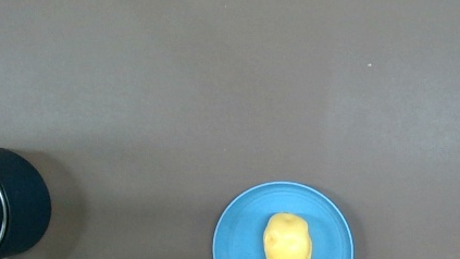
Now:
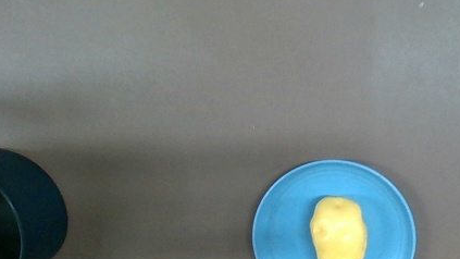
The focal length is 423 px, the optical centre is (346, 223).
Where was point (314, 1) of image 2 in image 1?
[284, 54]
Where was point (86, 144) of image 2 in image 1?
[77, 151]
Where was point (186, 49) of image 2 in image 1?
[174, 81]
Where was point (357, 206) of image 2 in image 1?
[304, 222]
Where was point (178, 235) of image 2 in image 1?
[148, 238]
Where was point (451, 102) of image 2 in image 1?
[390, 144]
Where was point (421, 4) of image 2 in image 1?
[369, 65]
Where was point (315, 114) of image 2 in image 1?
[277, 144]
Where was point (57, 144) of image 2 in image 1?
[51, 149]
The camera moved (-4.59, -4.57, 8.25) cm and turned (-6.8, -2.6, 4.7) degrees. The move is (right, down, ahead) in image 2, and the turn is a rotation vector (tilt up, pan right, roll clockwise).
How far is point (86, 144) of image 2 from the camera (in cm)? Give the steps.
Same point in image 1: (77, 151)
Lens distortion: small
With the camera's turn undone = (77, 151) rotated by (6.8, 2.6, -4.7) degrees = (90, 123)
Disparity in y = 123 − 144 = -21 px
Pixels from centre = 123 − 223 = -100 px
Depth = (focal length × move down − pixels from centre × move ahead) / disparity = (423 × (-4.57) − (-100) × 8.25) / (-21) = (-1933.11 − (-825)) / (-21) = -1108.11 / (-21) = 52.8 cm
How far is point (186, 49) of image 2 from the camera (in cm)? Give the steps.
Same point in image 1: (174, 81)
Lens distortion: small
With the camera's turn undone = (174, 81) rotated by (6.8, 2.6, -4.7) degrees = (175, 40)
Disparity in x = 175 − 186 = -11 px
Pixels from centre = 175 − 346 = -171 px
Depth = (focal length × move right − pixels from centre × move ahead) / disparity = (423 × (-4.59) − (-171) × 8.25) / (-11) = (-1941.57 − (-1410.75)) / (-11) = -530.82 / (-11) = 48.3 cm
